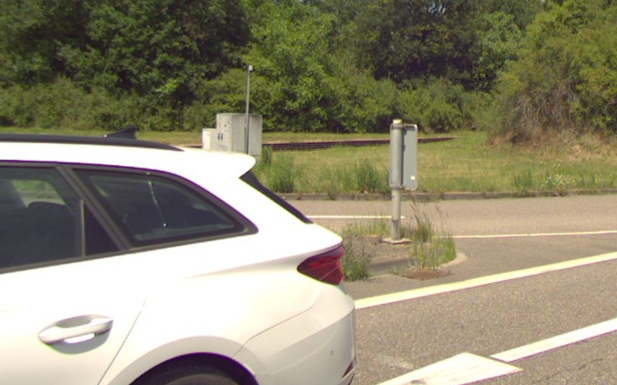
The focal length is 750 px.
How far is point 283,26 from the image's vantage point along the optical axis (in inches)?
1820

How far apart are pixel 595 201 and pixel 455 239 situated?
637 cm

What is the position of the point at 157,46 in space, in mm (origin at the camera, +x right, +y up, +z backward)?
(-8170, 7740, -42040)

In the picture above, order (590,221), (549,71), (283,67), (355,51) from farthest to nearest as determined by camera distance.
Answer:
(355,51)
(283,67)
(549,71)
(590,221)

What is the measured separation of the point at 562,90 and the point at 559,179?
13041 mm

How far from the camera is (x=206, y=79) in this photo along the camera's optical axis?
43.9m

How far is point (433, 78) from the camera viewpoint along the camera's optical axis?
54.7 meters

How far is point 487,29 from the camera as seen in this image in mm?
60221

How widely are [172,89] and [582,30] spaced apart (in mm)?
22298

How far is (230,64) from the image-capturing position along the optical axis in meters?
46.6

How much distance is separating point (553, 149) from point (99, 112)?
81.2ft

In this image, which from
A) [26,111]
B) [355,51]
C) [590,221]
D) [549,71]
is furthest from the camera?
[355,51]

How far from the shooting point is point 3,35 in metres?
42.2

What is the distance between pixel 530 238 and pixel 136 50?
35068 mm

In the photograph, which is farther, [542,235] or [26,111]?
[26,111]

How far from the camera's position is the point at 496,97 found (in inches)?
1123

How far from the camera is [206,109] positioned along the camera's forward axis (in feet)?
137

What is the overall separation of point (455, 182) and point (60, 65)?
33723 millimetres

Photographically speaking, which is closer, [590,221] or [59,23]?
[590,221]

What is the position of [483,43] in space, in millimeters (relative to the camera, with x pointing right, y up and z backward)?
(12994, 10583, -53999)

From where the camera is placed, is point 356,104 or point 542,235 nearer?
point 542,235

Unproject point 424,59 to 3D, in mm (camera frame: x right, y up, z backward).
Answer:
(8569, 9466, -54661)

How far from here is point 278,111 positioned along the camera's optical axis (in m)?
43.3
